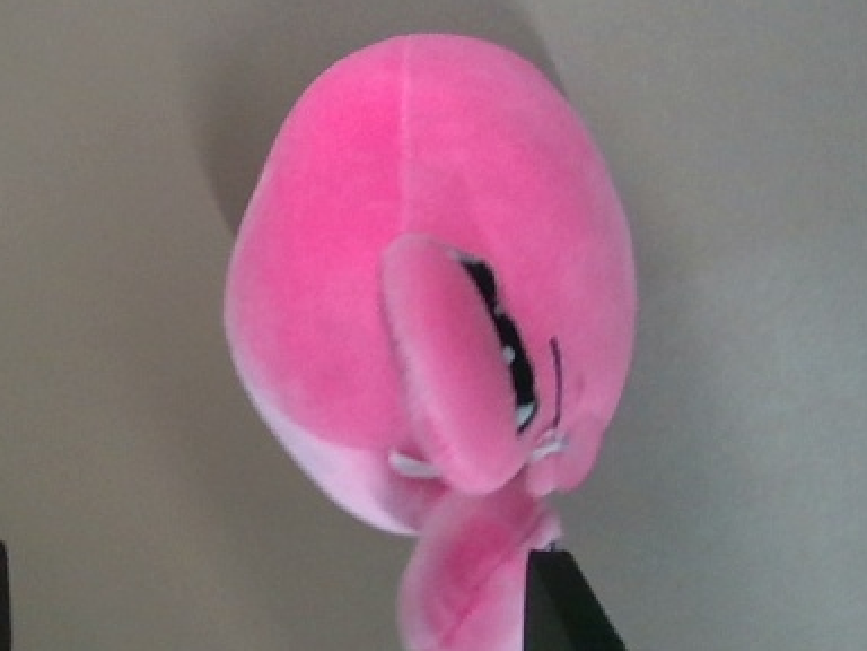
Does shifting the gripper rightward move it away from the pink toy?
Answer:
No.
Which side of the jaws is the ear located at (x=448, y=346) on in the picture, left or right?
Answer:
Right.
